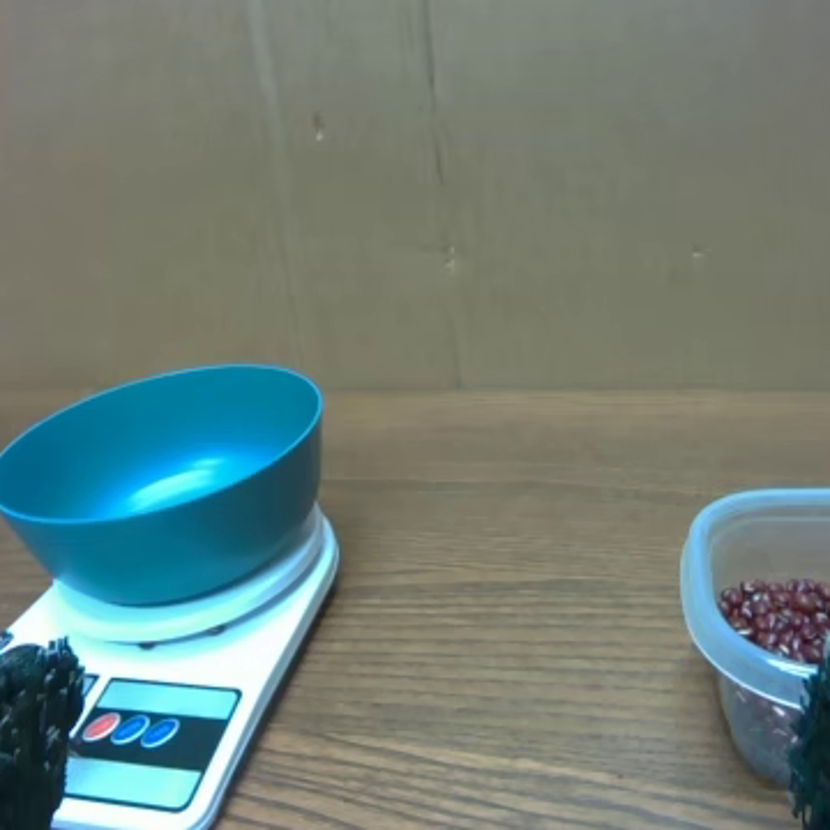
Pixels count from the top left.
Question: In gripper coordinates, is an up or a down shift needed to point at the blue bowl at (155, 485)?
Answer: It's down in the gripper's frame.

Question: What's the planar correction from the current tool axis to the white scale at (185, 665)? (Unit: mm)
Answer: Go 121 millimeters left and 175 millimeters down.

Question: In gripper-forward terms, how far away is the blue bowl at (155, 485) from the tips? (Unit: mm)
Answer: 317 millimeters or so.

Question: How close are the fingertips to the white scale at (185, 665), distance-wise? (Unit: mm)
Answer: I'd put it at 284 millimeters.

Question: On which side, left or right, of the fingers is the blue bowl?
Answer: left

